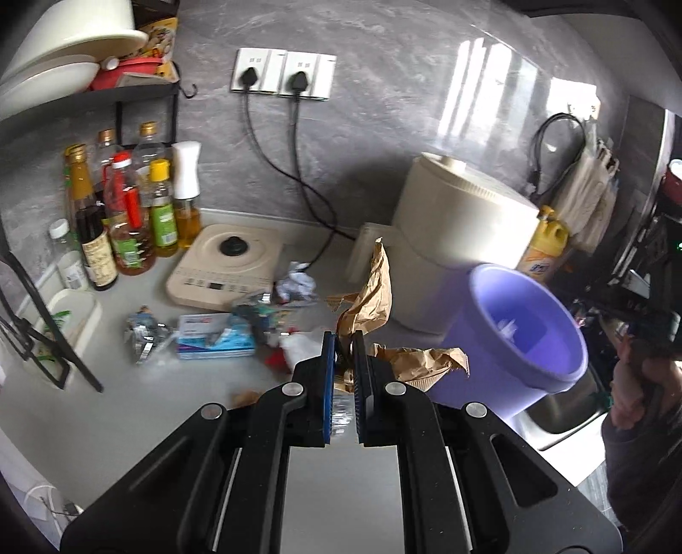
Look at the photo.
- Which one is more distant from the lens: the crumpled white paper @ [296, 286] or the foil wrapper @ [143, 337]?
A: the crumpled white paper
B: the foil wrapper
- A: the crumpled white paper
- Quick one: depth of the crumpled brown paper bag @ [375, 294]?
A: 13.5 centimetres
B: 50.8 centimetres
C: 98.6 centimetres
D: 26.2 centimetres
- A: 13.5 centimetres
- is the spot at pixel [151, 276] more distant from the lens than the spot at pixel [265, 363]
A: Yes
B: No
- A: Yes
